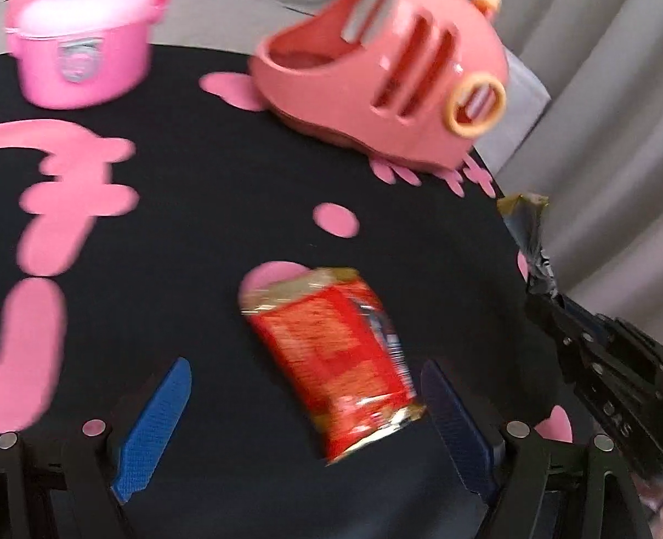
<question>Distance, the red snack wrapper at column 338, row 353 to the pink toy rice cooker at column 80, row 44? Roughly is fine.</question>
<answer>Approx. 23 centimeters.</answer>
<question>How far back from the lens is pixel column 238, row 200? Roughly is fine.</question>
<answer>Approx. 19 centimeters.</answer>
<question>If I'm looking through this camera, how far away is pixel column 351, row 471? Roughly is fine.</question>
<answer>Approx. 14 centimeters.</answer>
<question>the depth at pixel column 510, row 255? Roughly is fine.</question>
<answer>Approx. 29 centimeters.</answer>
